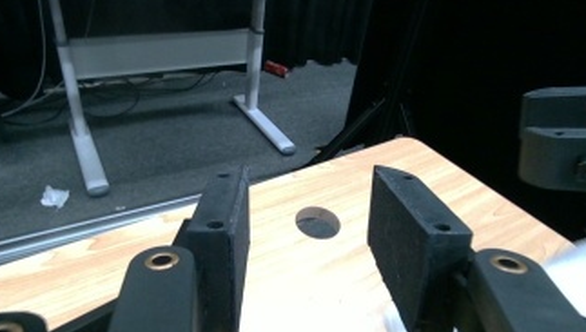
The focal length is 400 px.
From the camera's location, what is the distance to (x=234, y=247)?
76 mm

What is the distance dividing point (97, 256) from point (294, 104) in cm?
176.7

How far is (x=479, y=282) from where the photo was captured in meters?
0.07

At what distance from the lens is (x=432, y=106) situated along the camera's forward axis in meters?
1.48

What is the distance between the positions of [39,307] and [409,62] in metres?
1.34

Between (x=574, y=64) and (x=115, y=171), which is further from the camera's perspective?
(x=115, y=171)

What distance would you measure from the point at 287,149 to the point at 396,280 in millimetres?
1564

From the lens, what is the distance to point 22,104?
1.61 m

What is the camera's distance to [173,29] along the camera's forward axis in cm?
185.0

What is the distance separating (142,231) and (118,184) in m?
1.07

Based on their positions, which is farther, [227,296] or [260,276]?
[260,276]

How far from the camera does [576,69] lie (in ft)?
3.47

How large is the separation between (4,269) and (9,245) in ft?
3.07

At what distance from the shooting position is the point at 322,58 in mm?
2488

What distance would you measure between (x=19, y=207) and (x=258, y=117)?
99.6 cm

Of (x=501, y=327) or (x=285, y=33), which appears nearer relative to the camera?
(x=501, y=327)

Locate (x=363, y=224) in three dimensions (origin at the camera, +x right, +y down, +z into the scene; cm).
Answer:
(7.9, 6.6, 44.7)

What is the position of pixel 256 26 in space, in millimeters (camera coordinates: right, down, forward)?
(-151, -573, 1625)

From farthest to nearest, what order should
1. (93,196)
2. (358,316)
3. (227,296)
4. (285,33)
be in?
(285,33)
(93,196)
(358,316)
(227,296)

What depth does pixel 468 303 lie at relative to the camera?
0.07 meters

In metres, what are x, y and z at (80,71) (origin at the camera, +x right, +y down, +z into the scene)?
(-0.779, -0.346, 1.408)

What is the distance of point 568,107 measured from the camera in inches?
7.56

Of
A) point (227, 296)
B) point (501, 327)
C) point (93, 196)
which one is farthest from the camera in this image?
point (93, 196)
